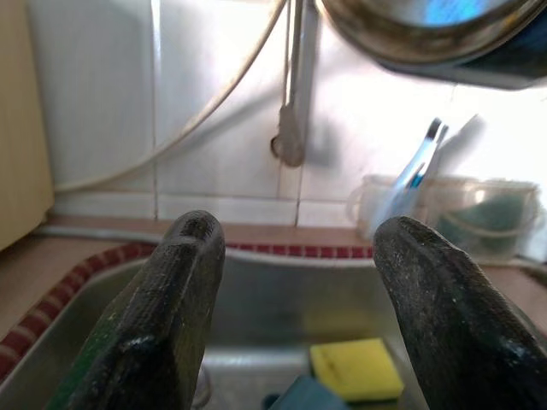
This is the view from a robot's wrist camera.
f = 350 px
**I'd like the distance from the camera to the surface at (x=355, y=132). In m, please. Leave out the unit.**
0.447

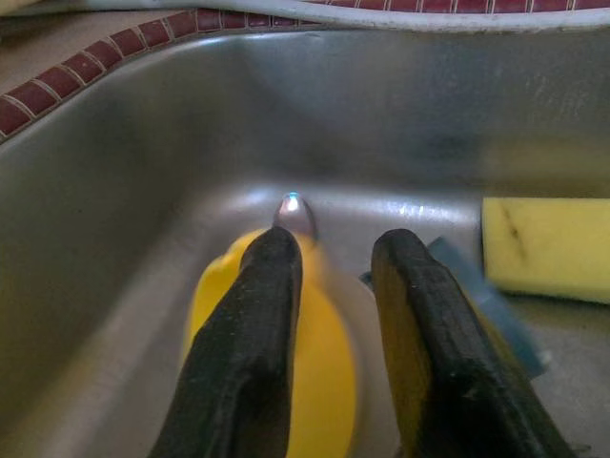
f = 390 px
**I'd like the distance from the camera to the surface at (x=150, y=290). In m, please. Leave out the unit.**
0.275

